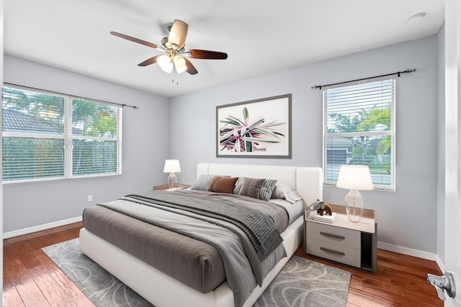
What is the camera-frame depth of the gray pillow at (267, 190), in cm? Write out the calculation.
Edges: (270, 179), (264, 200)
Physical span parallel to the image plane ≈ 31.8 cm
Apparent span = sqrt((270 - 264)^2 + (200 - 179)^2) = 22 px
Focal length ≈ 210 px
Distance = focal length * physical span / apparent span = 210 * 31.8 / 22 = 303.5 cm
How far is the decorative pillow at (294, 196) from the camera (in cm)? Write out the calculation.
Edges: (284, 198), (302, 198)
Physical span parallel to the image plane ≈ 25.3 cm
Apparent span = 302 - 284 = 18 px
Distance = focal length * physical span / apparent span = 210 * 25.3 / 18 = 295.2 cm
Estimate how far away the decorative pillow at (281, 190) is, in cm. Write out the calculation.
Edges: (273, 190), (293, 190)
Physical span parallel to the image plane ≈ 28.9 cm
Apparent span = 293 - 273 = 20 px
Distance = focal length * physical span / apparent span = 210 * 28.9 / 20 = 303.4 cm
